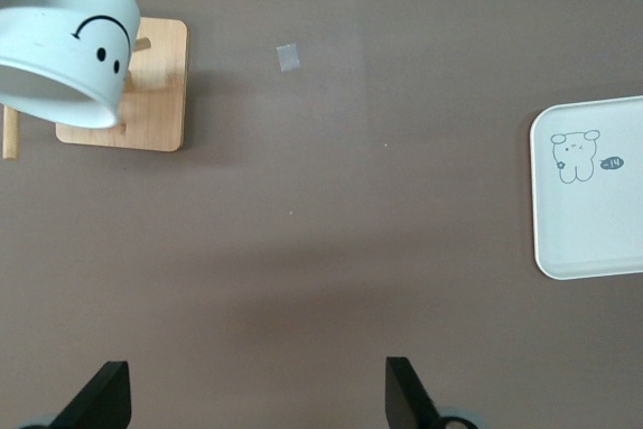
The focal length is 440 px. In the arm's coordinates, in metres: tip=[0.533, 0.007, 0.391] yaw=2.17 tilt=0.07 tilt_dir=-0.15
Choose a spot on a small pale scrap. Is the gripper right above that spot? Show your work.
Small pale scrap: pixel (288, 55)
Where the gripper would land: (295, 210)
Gap right in the picture ≈ -0.005 m
Gap up in the picture ≈ 0.193 m
Picture right, in the arm's axes = (cos(yaw), sin(yaw)) = (cos(2.17), sin(2.17)) = (-0.564, 0.826)
Picture up, in the arm's axes = (-sin(yaw), cos(yaw)) = (-0.826, -0.564)
Move = gap right · picture right + gap up · picture up = -0.005 · (-0.564, 0.826) + 0.193 · (-0.826, -0.564) = (-0.157, -0.113) m
Target = tip + move = (0.533, 0.007) + (-0.157, -0.113) = (0.376, -0.106) m
Distance to move = √((-0.157)² + (-0.113)²) = 0.193 m
Lined up (within 0.02 m)? 0.193 ≥ 0.02, so no
